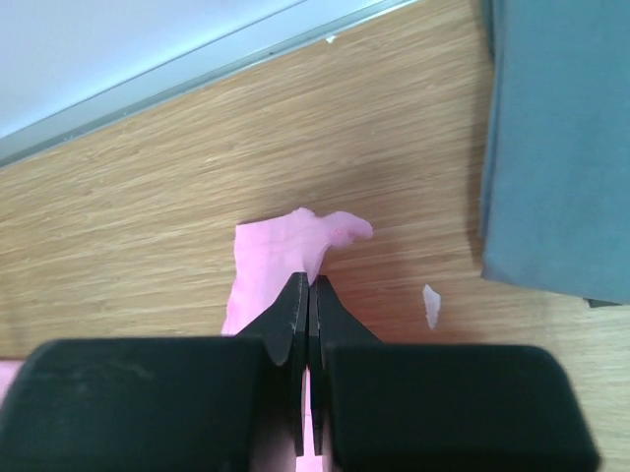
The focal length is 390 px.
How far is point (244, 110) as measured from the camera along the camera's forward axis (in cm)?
28.8

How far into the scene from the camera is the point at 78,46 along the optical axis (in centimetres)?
27.6

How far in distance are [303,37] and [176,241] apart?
7.46 inches

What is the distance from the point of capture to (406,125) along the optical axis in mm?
243

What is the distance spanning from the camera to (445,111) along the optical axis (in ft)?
0.767

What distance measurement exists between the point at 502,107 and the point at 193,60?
0.762ft

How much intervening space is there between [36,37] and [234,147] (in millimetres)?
146

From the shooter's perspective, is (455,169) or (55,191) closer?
(455,169)

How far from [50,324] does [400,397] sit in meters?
0.482

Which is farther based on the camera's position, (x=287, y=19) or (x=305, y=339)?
(x=287, y=19)

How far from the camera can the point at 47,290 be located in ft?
1.324

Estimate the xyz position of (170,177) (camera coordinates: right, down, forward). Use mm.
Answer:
(-122, -49, 321)

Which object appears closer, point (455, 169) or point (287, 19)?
point (455, 169)

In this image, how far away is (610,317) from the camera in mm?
211

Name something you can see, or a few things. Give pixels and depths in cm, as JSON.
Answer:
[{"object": "folded grey-blue t-shirt", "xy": [550, 147], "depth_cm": 17.8}]

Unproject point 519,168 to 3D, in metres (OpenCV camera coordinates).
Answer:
(0.098, -0.032, 0.184)

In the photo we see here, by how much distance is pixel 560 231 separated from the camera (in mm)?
180

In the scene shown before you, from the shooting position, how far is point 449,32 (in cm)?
22.8
